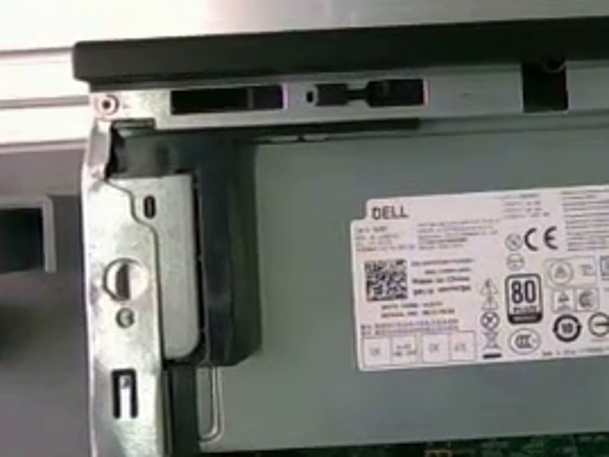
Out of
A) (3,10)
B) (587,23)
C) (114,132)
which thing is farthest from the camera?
(3,10)

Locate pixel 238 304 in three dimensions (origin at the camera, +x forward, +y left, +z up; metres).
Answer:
(0.223, 0.015, -0.018)

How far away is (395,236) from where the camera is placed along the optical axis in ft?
0.73

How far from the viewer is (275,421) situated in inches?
9.00

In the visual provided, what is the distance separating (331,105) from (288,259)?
40 millimetres

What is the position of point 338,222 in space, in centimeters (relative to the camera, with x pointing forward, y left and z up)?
(22.4, -0.9, 0.2)

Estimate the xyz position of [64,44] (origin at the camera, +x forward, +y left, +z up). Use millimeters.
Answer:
(400, 101, 79)

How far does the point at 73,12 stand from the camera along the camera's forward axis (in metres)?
0.40

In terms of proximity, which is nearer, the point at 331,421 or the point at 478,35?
the point at 478,35

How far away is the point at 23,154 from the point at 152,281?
7.99 inches

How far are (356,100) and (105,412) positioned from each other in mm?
93

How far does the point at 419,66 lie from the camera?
0.687 ft

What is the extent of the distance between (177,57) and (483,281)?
3.58 inches

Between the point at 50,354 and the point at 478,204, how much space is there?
9.39 inches

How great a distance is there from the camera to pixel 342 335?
0.23 metres

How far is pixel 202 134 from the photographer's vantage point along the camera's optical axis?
0.724 feet

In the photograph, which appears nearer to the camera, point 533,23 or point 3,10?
point 533,23

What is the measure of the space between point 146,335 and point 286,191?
0.05 metres

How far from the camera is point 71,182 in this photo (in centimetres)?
39.6

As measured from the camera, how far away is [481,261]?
22.0 cm

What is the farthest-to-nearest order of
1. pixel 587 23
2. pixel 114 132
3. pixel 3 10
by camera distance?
1. pixel 3 10
2. pixel 114 132
3. pixel 587 23

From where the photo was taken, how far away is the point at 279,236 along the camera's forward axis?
0.23 meters
